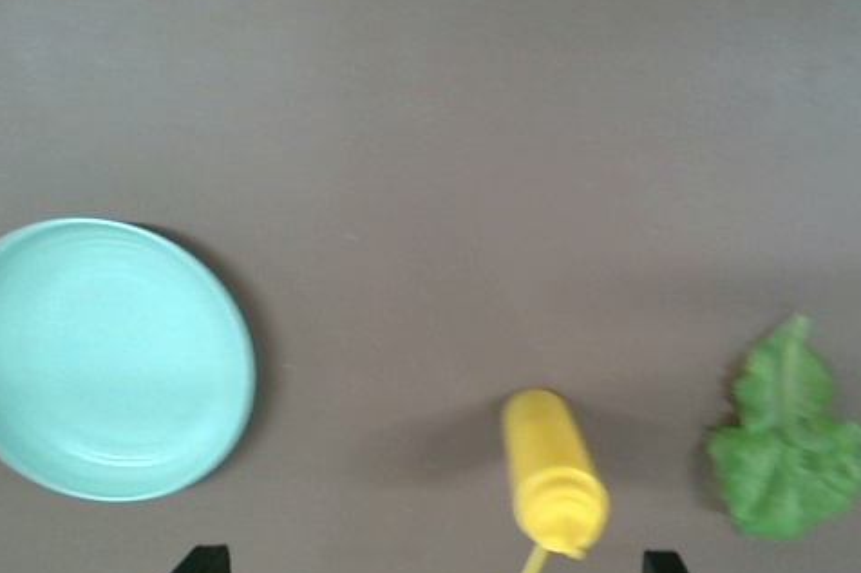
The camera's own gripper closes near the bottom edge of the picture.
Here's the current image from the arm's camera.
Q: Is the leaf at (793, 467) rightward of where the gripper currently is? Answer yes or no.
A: Yes.
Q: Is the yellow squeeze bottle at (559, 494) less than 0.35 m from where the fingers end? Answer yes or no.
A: Yes.
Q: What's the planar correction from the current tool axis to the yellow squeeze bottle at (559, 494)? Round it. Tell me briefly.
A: Go 5 cm to the right and 6 cm down.
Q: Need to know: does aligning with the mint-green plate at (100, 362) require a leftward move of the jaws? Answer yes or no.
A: Yes.
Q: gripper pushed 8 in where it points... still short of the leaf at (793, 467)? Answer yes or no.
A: Yes.
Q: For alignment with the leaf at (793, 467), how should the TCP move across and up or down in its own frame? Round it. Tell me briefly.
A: It's 24 cm to the right and 9 cm down.
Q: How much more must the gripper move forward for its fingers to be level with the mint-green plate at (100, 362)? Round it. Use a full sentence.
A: The gripper's remaining advance to be level with the mint-green plate at (100, 362) is 32 cm.
